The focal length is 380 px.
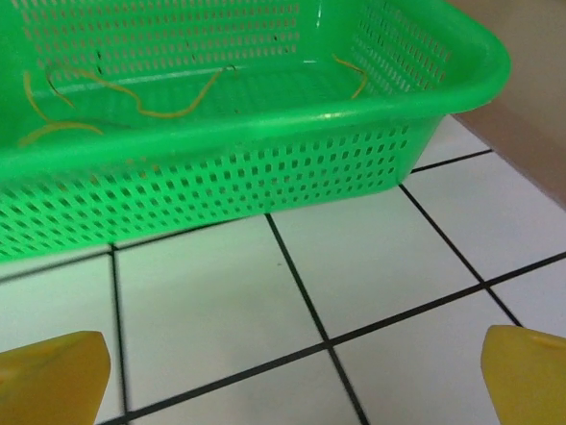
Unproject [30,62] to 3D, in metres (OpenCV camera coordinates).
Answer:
(-0.219, -0.130, 0.326)

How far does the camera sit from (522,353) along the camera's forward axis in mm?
78

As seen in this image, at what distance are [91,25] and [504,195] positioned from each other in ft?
1.196

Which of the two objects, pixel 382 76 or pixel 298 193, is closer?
pixel 298 193

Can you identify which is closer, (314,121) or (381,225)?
(314,121)

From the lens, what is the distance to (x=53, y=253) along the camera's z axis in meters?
0.225

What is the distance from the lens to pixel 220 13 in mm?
350

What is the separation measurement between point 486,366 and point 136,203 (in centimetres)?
17.2

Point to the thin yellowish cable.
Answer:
[170, 114]

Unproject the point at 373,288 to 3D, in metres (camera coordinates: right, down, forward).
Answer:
(0.051, 0.043, 0.216)

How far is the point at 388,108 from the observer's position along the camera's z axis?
0.170 metres

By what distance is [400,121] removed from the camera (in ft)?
0.629

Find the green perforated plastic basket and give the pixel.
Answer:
(457, 85)

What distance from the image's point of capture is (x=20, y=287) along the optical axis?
0.216 m

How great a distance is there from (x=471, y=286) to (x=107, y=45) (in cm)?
35.2

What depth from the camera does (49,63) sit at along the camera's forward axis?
33.4cm

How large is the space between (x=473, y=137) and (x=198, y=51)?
263mm

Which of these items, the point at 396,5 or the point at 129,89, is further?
the point at 129,89

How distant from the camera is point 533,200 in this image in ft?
0.871
